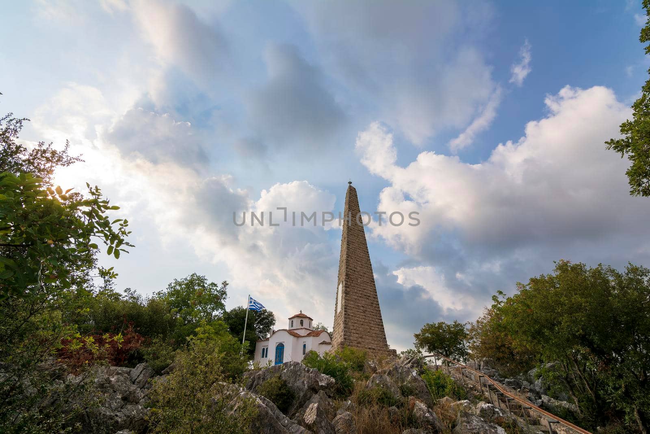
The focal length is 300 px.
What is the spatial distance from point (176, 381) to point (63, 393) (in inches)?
75.2

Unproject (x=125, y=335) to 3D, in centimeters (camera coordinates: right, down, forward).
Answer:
(-1126, 667, 1711)

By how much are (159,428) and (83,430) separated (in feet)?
10.9

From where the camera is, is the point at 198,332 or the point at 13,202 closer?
the point at 13,202

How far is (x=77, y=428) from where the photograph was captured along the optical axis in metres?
5.68

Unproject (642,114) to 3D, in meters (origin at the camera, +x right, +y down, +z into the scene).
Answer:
(10.26, -3.32, 9.79)

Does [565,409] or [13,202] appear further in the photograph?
[565,409]

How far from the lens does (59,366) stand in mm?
6340

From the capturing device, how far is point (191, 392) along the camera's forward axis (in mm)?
5305

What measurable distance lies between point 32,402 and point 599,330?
1889 centimetres

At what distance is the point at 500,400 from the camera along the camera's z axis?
1291 cm

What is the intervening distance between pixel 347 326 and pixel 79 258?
16857 millimetres

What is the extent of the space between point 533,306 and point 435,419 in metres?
10.1

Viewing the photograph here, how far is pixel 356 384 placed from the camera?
11203mm

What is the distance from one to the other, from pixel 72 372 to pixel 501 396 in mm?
16317

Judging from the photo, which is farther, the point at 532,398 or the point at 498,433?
the point at 532,398

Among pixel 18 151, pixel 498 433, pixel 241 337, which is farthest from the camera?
pixel 241 337

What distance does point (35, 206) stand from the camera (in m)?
3.15

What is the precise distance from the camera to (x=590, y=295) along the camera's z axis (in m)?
13.8

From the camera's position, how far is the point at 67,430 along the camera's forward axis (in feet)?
14.0

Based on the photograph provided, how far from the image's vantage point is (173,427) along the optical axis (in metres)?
4.95

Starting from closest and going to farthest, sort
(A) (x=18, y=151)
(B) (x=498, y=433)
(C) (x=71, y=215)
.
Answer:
1. (C) (x=71, y=215)
2. (B) (x=498, y=433)
3. (A) (x=18, y=151)

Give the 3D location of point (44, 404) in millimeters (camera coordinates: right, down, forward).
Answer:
(-5374, 3575, 5805)
